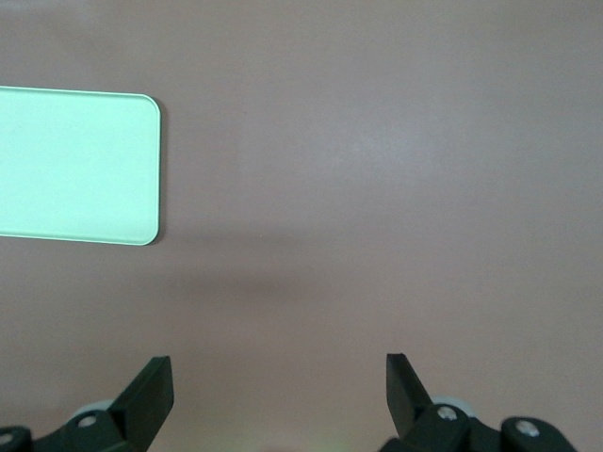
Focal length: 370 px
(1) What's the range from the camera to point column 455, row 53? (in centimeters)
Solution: I'd estimate 60.6cm.
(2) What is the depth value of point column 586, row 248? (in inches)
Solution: Point column 586, row 248 sits about 25.0in away.
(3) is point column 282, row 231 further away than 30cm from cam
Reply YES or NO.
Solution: YES.
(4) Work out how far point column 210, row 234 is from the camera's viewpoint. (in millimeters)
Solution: 660mm from the camera.
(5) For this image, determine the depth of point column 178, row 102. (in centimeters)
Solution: 63.3cm.
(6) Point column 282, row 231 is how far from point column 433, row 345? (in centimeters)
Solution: It comes to 34.9cm.
